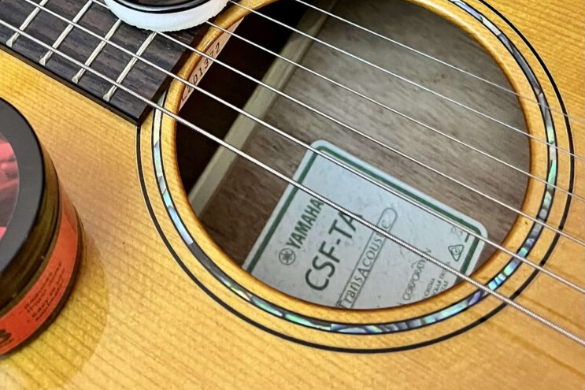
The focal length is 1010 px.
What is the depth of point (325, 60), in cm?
32.9
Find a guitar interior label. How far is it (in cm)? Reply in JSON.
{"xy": [357, 249], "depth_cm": 29.7}
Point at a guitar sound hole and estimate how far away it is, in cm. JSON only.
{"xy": [356, 149], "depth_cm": 31.4}
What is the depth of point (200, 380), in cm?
23.4
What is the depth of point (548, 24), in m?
0.27
